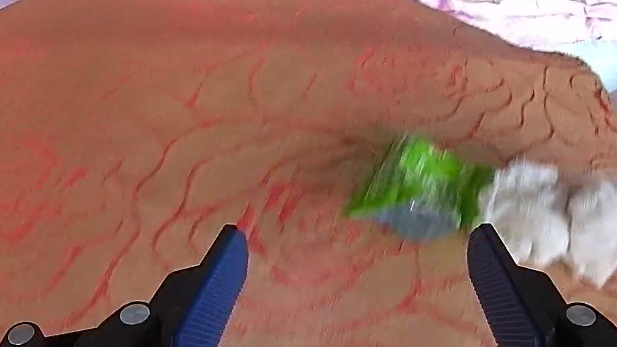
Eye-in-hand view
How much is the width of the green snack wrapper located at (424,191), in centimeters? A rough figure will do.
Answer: 5 centimeters
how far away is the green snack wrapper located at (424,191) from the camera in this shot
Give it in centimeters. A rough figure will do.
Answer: 16 centimeters
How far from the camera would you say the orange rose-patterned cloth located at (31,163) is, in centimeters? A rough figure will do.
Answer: 15 centimeters
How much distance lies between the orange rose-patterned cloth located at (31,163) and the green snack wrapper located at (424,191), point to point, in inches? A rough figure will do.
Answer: 7 inches
